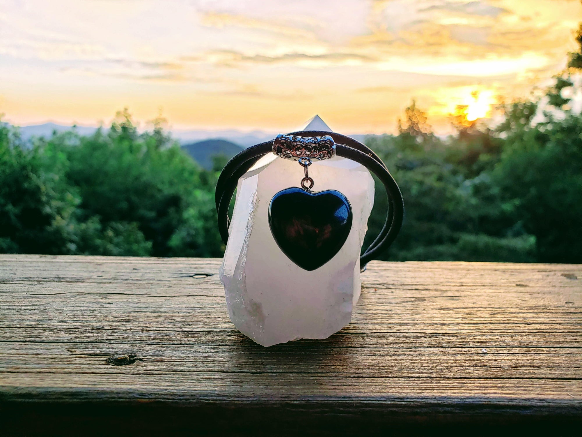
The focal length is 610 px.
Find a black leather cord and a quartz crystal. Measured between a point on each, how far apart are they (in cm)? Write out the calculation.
Black leather cord: pixel (344, 151), depth ≈ 19.2 cm
Quartz crystal: pixel (273, 274), depth ≈ 19.2 cm
Difference in the image plane ≈ 4.4 cm
Depth difference = 19.2 - 19.2 = 0.0 cm
Distance = √(difference in the image plane² + depth difference²) = √(4.4² + 0.0²) = 4.4 cm
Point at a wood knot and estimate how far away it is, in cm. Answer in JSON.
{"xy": [122, 359], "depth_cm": 18.3}
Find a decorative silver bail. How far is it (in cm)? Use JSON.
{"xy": [303, 146], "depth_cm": 18.2}
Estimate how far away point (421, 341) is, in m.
0.198
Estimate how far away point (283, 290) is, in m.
0.193
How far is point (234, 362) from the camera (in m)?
0.183
